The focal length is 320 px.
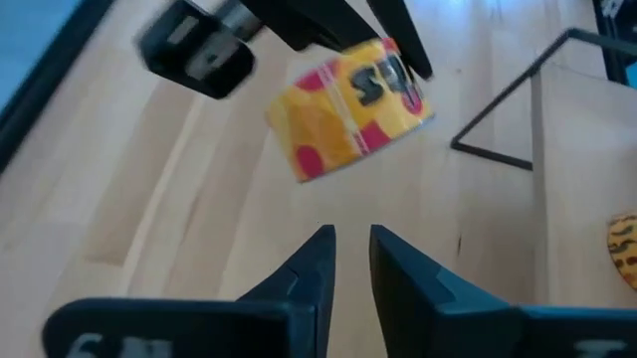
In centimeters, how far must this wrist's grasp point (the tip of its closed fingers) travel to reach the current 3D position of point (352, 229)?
24.2

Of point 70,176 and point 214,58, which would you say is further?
point 70,176

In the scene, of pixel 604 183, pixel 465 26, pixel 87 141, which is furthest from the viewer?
pixel 465 26

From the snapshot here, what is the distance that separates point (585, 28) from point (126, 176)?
71.9cm

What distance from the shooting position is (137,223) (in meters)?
0.320

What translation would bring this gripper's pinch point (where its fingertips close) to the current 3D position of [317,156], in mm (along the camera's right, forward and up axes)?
(-12, 9, 29)

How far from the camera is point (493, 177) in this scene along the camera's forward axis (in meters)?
0.397

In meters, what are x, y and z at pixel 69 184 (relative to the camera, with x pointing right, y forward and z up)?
(-0.256, 0.324, -0.002)

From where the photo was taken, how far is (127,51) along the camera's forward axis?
39.1 cm

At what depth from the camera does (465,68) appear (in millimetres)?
459

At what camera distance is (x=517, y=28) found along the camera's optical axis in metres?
0.507

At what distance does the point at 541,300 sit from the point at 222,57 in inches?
9.61

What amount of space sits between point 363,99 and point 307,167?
3.2 cm

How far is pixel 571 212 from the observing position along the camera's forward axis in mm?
221

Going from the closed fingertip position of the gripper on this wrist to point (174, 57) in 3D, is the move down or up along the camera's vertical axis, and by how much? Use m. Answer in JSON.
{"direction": "up", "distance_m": 0.080}

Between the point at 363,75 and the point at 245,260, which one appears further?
the point at 245,260

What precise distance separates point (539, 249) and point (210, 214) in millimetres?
288

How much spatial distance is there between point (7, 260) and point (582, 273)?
0.464 m

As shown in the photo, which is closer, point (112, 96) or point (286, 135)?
point (286, 135)

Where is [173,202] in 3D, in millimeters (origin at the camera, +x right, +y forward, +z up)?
(-153, 332, -21)

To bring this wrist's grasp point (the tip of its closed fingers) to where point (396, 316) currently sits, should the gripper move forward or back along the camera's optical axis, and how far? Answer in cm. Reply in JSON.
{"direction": "back", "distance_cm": 3.3}

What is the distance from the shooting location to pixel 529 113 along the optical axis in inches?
17.45

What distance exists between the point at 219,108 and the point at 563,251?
0.353 metres

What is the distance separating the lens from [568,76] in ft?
0.877

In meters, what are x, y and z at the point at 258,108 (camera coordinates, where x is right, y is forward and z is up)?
(-0.075, 0.387, 0.088)

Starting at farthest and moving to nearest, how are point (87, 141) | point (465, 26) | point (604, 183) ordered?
point (465, 26) > point (87, 141) > point (604, 183)

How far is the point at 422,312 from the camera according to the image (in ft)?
0.201
